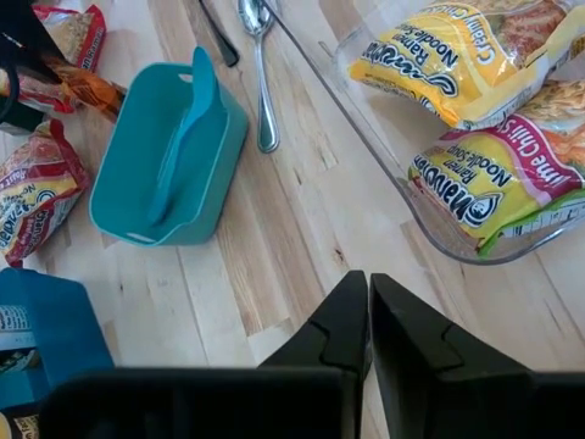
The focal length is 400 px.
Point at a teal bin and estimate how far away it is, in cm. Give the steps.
Location: (159, 98)
Opposite edges: (113, 138), (231, 178)
Apparent size = sqrt((231 - 113)^2 + (178 - 138)^2) = 125 px
True size ≈ 11.4 cm
Depth = focal length * true size / apparent size = 400 * 11.4 / 125 = 36.5 cm
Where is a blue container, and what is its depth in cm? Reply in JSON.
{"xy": [72, 349], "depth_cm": 34.7}
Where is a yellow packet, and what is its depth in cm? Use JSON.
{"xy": [468, 59], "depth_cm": 21.9}
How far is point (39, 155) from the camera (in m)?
0.410
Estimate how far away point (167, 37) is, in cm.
43.8
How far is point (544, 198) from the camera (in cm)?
17.2
